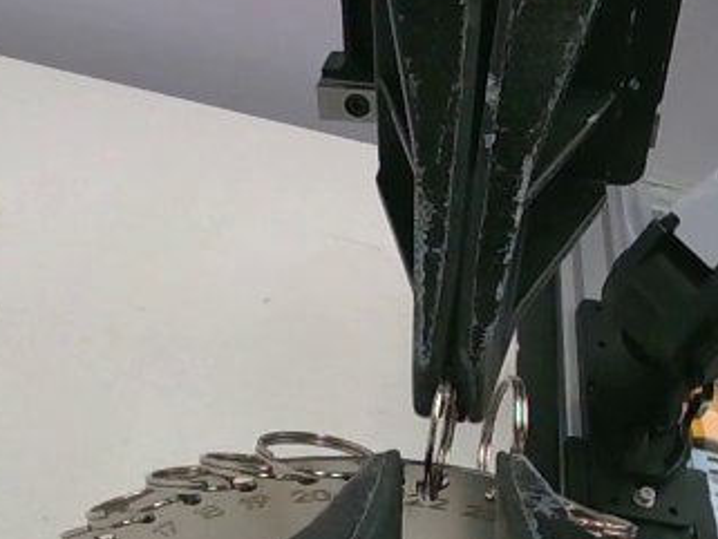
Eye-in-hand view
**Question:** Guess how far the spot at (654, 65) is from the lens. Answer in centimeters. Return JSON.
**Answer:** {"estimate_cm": 18.7}

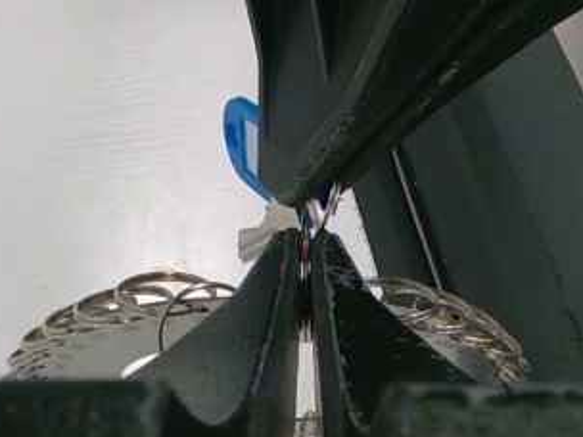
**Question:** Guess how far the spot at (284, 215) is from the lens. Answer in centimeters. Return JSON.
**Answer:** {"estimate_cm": 16.4}

